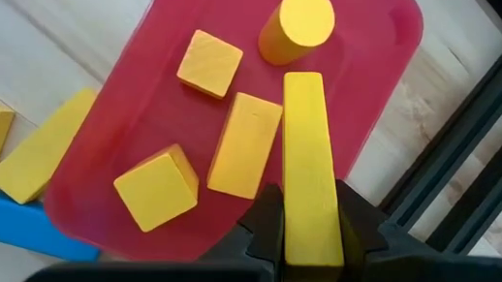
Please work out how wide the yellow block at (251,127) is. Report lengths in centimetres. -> 3.0 cm
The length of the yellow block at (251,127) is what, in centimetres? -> 5.8 cm
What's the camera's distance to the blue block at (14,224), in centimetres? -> 18.4 cm
